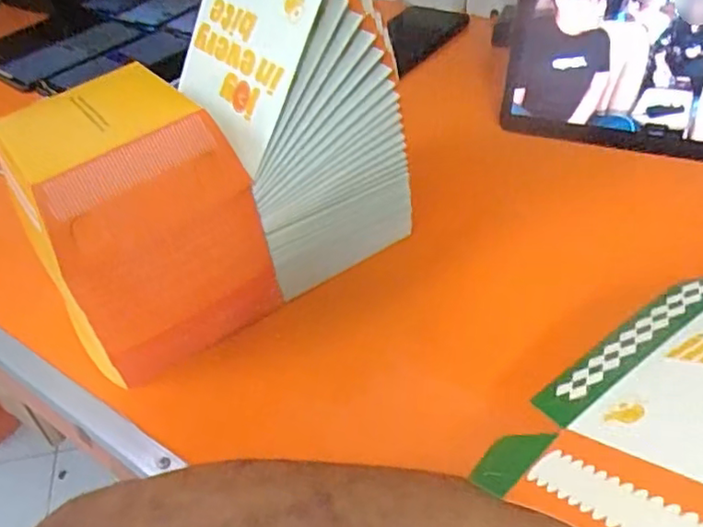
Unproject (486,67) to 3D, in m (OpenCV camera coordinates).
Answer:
(0.129, -0.189, 0.622)

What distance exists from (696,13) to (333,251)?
297 mm

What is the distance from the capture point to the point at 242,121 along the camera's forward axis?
0.349m

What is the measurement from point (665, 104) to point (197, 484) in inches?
16.94

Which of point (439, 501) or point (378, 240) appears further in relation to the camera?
point (378, 240)

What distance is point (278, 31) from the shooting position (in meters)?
0.328

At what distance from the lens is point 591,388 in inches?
10.13

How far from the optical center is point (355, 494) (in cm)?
24.1

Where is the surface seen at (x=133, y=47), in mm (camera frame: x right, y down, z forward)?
(-243, -241, 691)

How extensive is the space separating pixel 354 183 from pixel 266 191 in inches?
2.55

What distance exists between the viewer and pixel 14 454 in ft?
4.316

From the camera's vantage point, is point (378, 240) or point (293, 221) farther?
point (378, 240)

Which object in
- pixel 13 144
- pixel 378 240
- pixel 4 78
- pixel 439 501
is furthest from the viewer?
pixel 4 78

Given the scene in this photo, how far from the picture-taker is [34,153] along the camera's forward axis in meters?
0.292

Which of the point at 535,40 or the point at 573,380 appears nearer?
the point at 573,380

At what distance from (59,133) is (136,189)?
54 mm

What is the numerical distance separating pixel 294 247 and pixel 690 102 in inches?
12.41

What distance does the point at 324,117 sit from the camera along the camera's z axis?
0.348 m

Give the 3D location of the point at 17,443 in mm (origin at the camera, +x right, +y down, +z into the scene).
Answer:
(-710, 384, 1307)

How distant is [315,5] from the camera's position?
310 mm

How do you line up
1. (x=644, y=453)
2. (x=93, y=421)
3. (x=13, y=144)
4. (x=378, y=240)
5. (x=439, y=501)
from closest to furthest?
(x=644, y=453) < (x=439, y=501) < (x=13, y=144) < (x=93, y=421) < (x=378, y=240)

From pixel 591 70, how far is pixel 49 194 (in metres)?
0.400

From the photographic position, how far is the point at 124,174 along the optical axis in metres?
0.288
